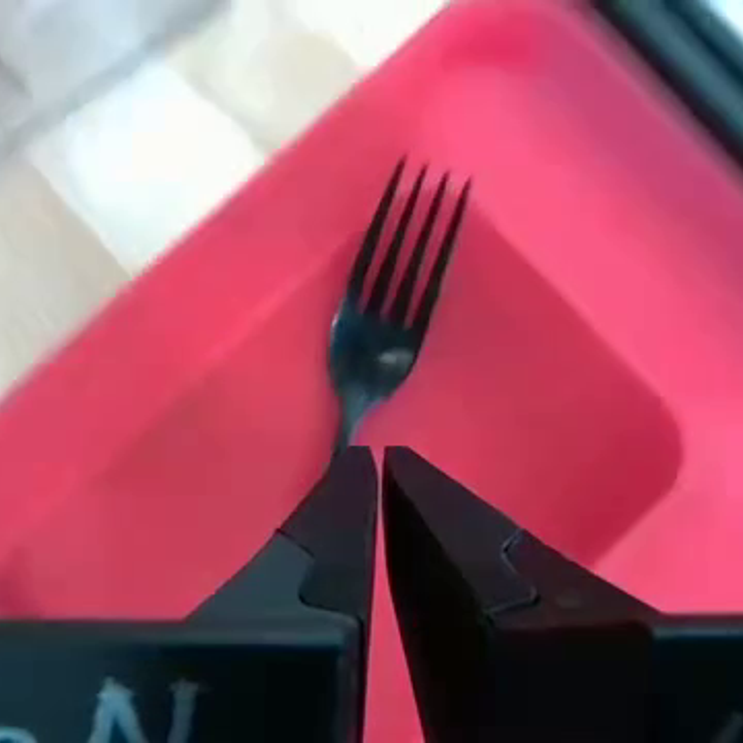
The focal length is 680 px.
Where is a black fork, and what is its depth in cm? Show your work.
Location: (378, 333)
Opposite edges: (345, 295), (429, 324)
Apparent size = √((429 - 345)² + (324 - 295)²) = 89 px
Physical size ≈ 2.4 cm
Distance from the camera = focal length × physical size / apparent size = 680 × 2.4 / 89 = 18.3 cm
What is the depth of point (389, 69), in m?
0.194
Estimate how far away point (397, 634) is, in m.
0.179
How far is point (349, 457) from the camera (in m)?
0.101
